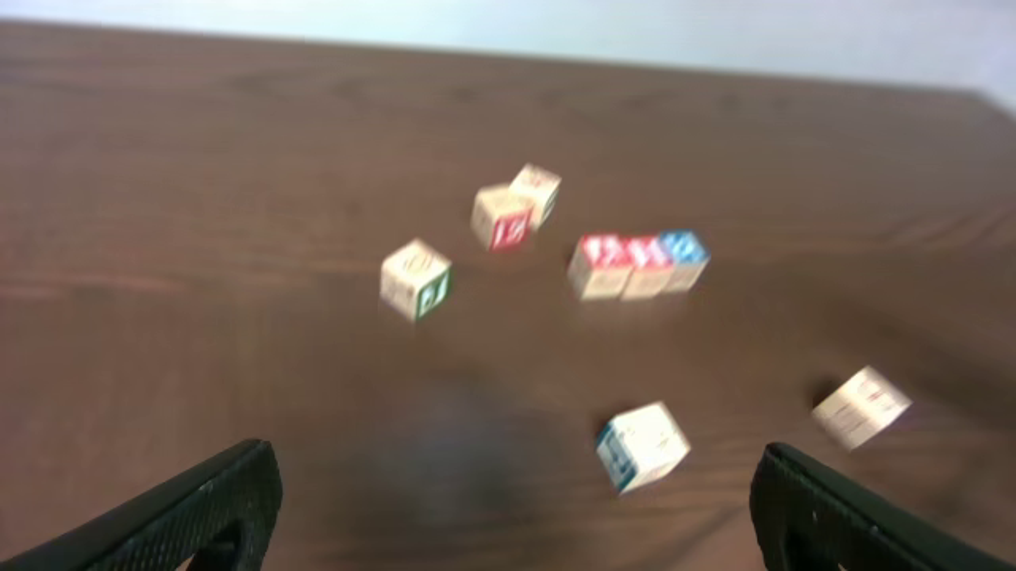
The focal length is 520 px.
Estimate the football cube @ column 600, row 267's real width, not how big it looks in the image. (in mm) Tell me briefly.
roughly 44 mm

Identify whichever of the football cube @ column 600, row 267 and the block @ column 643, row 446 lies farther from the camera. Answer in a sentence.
The football cube, it's more distant.

